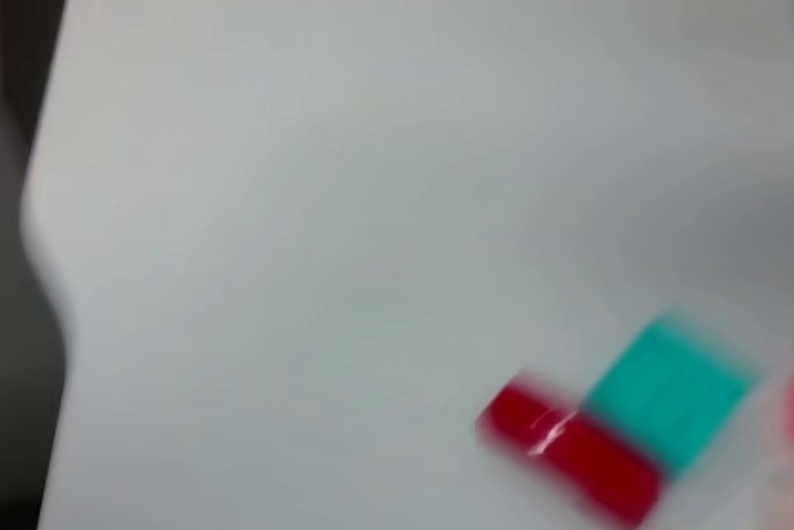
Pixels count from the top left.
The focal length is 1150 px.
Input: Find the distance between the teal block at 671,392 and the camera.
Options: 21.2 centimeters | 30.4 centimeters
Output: 30.4 centimeters
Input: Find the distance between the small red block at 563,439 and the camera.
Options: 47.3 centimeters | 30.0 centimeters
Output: 30.0 centimeters
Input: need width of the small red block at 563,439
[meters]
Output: 0.017 meters.
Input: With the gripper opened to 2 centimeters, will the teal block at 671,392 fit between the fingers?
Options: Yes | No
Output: No
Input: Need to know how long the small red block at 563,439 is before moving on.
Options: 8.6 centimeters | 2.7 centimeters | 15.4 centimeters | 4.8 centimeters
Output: 4.8 centimeters
